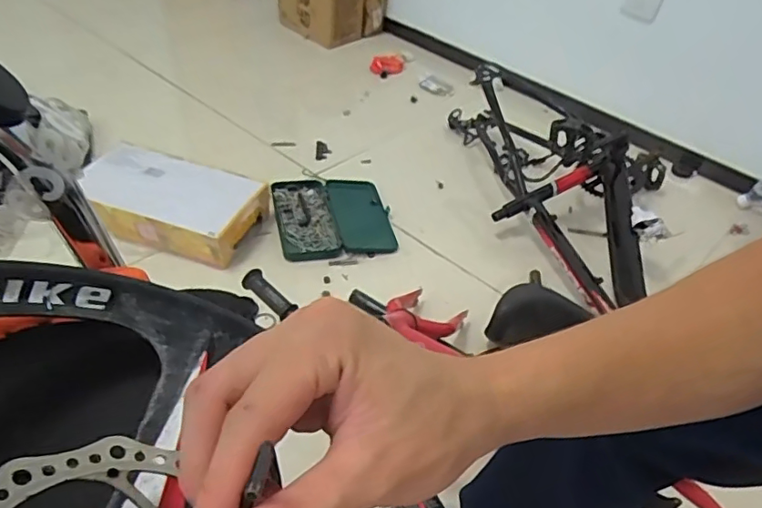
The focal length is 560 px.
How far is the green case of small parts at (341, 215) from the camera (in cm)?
125.0
